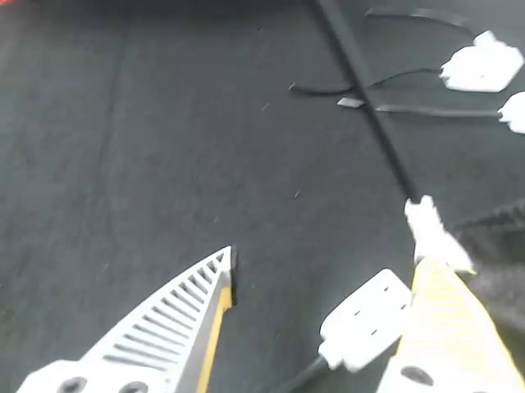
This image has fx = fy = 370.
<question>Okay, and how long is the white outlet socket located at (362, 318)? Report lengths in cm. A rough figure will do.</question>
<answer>6cm</answer>
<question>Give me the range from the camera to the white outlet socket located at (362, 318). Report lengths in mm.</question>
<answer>207mm</answer>
